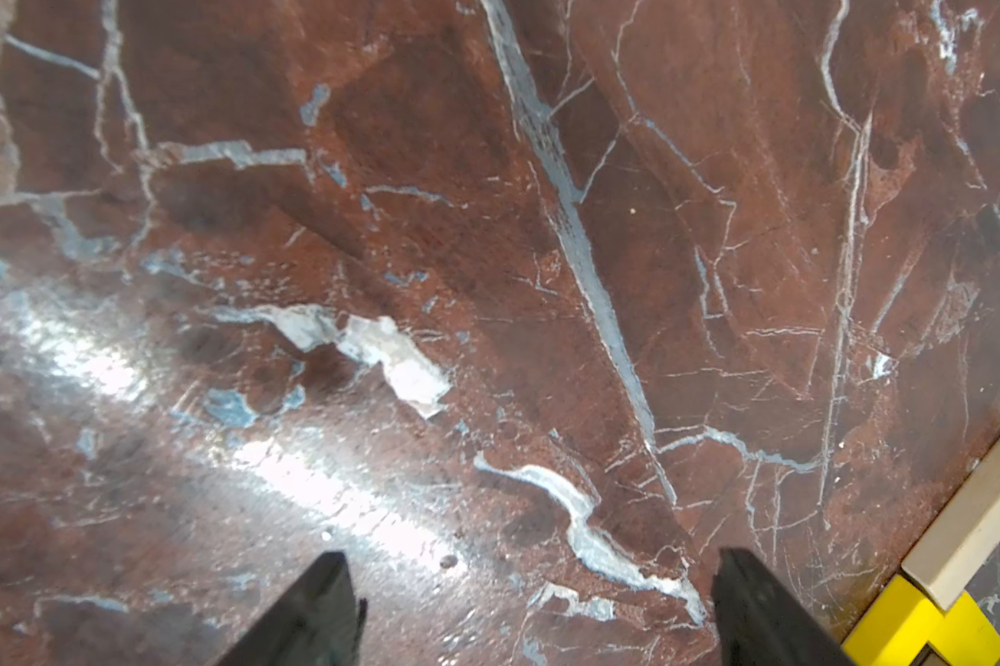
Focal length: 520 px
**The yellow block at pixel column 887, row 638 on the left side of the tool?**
No.

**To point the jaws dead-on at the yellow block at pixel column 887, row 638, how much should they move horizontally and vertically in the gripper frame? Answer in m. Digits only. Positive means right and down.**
[0.163, 0.156]

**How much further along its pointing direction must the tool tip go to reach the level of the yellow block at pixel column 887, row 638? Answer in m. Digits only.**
0.081

